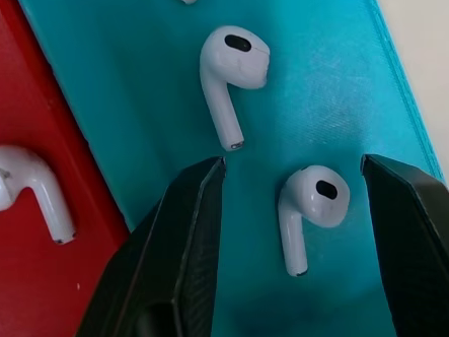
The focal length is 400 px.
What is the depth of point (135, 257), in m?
0.063
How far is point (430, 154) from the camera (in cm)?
11.7
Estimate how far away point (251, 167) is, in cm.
11.1
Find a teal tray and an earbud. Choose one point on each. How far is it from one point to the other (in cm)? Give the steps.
Teal tray: pixel (285, 7), depth ≈ 10.8 cm
Earbud: pixel (310, 208), depth ≈ 10.1 cm
Gap in the image plane ≈ 5.3 cm
Depth gap = 10.8 - 10.1 = 0.7 cm
Straight-line distance = sqrt(gap in the image plane^2 + depth gap^2) = sqrt(5.3^2 + 0.7^2) = 5.3 cm
